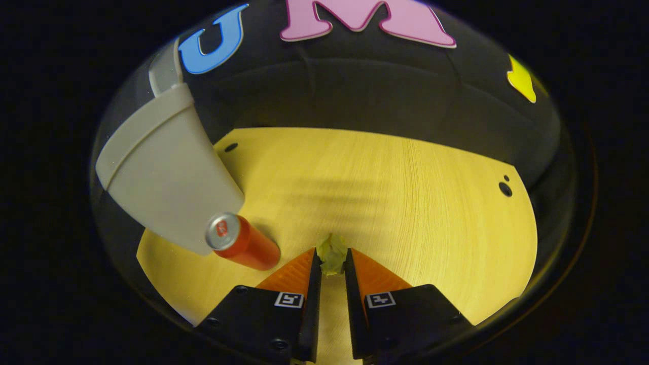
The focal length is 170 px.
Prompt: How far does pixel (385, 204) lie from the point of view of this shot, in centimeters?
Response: 29.2 centimeters

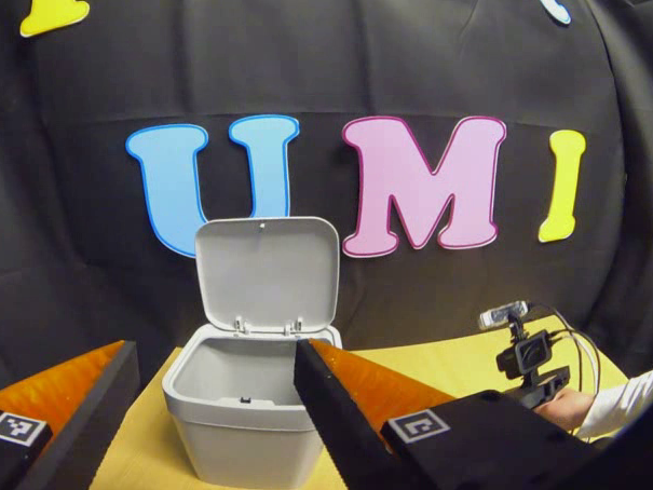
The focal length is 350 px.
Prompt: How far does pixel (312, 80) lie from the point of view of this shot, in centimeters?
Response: 58.9 centimeters

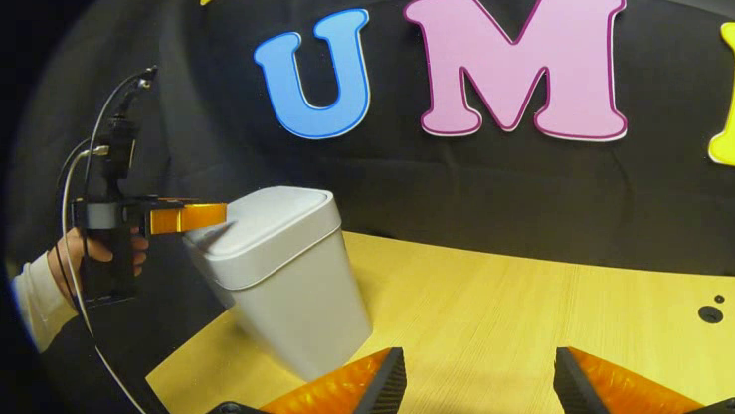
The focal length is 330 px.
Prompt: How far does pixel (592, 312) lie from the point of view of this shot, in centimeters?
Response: 43.1 centimeters

